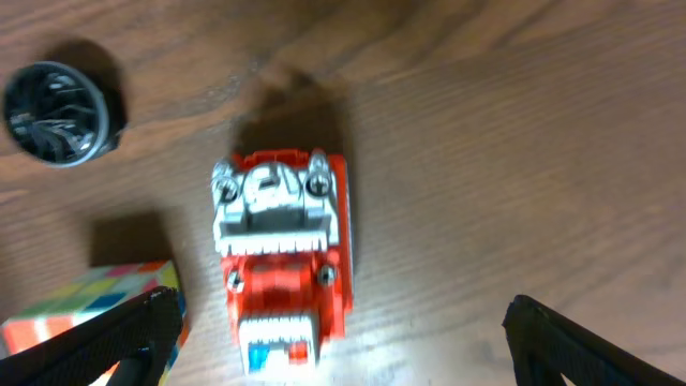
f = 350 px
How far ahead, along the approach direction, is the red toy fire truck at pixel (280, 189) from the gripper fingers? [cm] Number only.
6.2
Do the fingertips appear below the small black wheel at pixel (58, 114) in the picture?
Yes
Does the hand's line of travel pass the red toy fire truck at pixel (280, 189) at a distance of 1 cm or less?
No
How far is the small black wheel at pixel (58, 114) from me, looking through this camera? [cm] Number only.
17.4
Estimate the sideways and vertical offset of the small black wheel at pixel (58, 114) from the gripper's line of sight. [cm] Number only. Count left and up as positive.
(14.3, 3.4)
